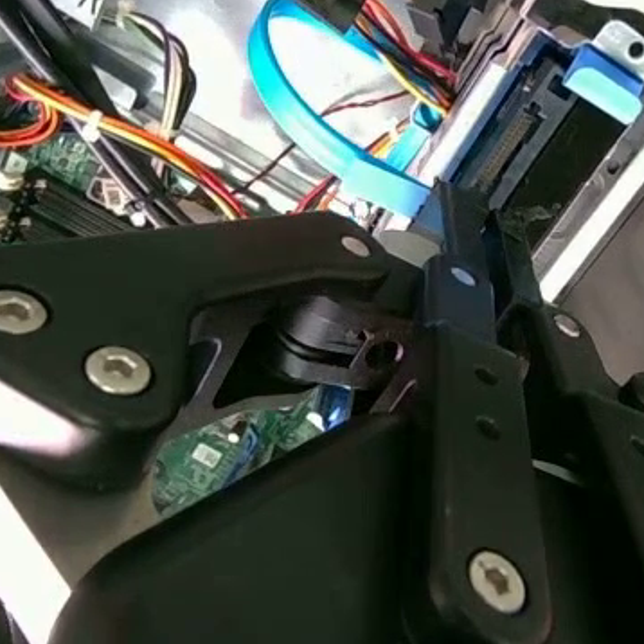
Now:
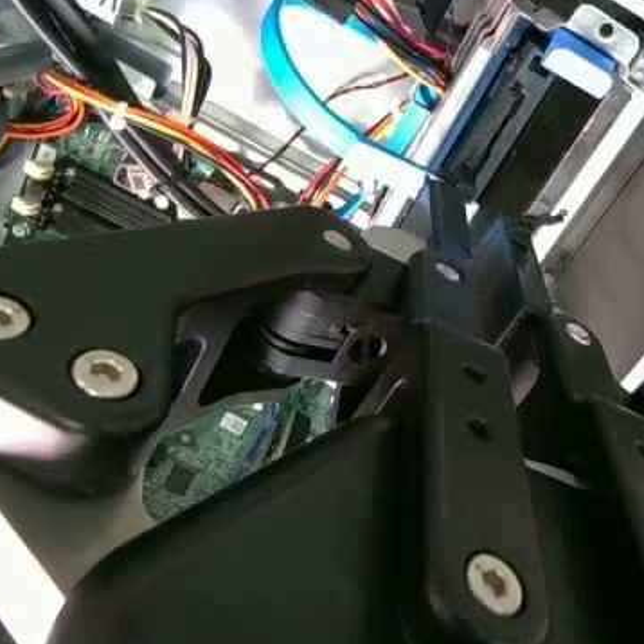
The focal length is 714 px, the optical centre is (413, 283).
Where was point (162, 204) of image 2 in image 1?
[139, 221]
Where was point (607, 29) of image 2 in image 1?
[637, 49]
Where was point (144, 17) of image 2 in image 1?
[127, 22]
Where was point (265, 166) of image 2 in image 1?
[250, 184]
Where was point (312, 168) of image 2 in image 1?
[300, 188]
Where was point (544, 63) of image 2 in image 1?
[566, 83]
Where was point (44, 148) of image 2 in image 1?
[13, 157]
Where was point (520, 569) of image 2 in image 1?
on the gripper
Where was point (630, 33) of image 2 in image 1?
out of view
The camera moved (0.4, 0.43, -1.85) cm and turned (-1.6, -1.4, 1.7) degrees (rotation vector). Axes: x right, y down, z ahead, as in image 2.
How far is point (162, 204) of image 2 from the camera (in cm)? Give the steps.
Same point in image 1: (139, 221)
Lens distortion: small
Corrected for the turn = (139, 221) rotated by (1.6, 1.4, -1.7) degrees = (156, 209)
Disparity in x = 156 − 162 = -6 px, too small to triangulate
Estimated depth ≈ 32.8 cm
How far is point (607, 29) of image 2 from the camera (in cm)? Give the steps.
Same point in image 1: (637, 49)
Lens distortion: small
Corrected for the turn = (637, 49) rotated by (1.6, 1.4, -1.7) degrees = (651, 18)
Disparity in x = 651 − 607 = 44 px
Pixels from centre = 651 − 413 = 238 px
Depth = (focal length × move right − pixels from centre × move ahead) ÷ disparity = (714 × 0.4 − 238 × (-1.85)) ÷ 44 = (285.6 − (-440.3)) ÷ 44 = 725.9 ÷ 44 = 16.5 cm
